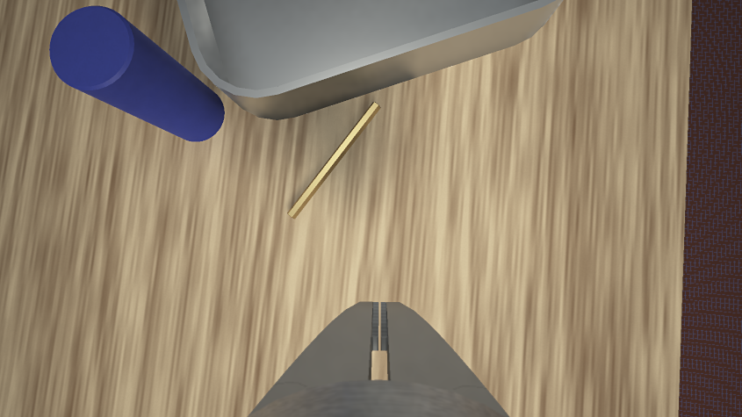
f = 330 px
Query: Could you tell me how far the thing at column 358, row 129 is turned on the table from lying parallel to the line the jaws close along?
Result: 53°
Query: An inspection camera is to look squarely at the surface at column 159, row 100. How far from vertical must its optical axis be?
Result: 90°
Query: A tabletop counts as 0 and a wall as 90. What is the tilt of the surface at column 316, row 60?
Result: 0°
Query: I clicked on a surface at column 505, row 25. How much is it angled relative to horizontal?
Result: 90°
